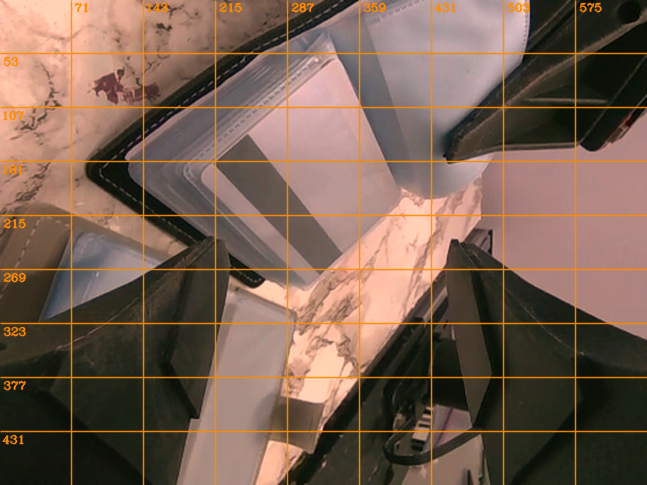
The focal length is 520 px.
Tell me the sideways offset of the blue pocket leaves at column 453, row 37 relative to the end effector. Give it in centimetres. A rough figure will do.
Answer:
right by 4 cm
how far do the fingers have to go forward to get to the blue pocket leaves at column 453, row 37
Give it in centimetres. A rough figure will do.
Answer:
approx. 6 cm
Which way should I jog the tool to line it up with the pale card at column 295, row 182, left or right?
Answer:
left
